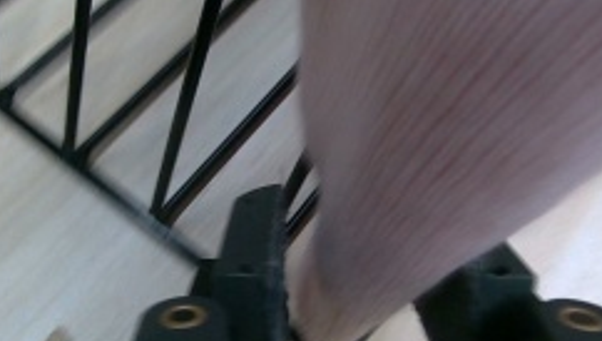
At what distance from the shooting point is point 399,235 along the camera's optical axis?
7.6cm

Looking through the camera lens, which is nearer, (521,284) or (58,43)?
(521,284)

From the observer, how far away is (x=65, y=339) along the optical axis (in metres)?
0.14

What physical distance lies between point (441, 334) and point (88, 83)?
0.14 meters

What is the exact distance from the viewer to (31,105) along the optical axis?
17.0 cm

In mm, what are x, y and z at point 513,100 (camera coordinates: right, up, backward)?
(22, 7, -56)

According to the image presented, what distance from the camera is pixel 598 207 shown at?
174 mm

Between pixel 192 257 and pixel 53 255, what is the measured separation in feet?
0.13

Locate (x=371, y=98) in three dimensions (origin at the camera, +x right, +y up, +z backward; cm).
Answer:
(0.9, 0.9, -6.9)

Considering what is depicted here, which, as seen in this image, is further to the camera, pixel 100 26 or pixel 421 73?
pixel 100 26

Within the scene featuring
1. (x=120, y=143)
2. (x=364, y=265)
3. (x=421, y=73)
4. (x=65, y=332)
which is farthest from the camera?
(x=120, y=143)

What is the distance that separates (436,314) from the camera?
88mm

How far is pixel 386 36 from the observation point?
6.4 cm

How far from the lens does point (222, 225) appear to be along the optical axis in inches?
6.31

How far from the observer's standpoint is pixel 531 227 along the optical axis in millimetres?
170

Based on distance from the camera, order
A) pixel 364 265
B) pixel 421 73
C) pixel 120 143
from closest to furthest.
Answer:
1. pixel 421 73
2. pixel 364 265
3. pixel 120 143

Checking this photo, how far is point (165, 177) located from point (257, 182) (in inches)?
1.24

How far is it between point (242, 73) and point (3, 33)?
80 millimetres

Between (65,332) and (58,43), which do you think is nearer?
(65,332)

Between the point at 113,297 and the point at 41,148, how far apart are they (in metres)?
0.05

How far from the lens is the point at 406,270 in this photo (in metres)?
0.08

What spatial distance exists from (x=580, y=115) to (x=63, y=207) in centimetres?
14.4

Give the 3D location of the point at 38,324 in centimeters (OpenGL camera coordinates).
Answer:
(-7.2, -4.2, -14.5)
